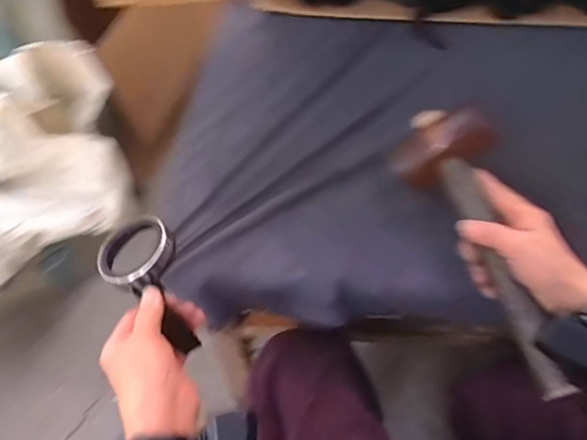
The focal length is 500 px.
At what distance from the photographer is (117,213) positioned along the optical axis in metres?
0.675

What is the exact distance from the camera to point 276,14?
0.778 meters

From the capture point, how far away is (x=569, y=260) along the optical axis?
0.425m

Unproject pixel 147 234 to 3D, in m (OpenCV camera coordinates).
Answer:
(-0.135, 0.013, 0.462)

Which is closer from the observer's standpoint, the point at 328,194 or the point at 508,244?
the point at 508,244

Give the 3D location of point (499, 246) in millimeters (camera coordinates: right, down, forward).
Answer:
(180, 23, 446)

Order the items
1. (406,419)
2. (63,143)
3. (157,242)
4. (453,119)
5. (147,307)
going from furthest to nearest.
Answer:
(406,419) → (63,143) → (453,119) → (157,242) → (147,307)

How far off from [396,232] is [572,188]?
19.1 centimetres

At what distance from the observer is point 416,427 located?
33.49 inches

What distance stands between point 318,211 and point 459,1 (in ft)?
1.357

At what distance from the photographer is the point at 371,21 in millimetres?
763

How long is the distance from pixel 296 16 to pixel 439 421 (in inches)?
27.48

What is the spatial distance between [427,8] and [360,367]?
53.8 centimetres

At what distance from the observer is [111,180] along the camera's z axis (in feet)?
2.185

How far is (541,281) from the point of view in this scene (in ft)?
1.399

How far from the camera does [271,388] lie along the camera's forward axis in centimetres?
52.2

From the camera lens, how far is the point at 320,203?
0.547 meters

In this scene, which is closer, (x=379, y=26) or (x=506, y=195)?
(x=506, y=195)

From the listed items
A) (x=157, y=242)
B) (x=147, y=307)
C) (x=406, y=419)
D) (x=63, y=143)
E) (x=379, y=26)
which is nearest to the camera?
(x=147, y=307)

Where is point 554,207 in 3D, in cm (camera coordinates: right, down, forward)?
(27.6, -1.3, 54.4)

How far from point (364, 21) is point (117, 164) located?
0.420 metres

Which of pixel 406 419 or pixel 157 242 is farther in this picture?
pixel 406 419

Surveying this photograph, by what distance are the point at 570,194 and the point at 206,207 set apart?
1.304 ft
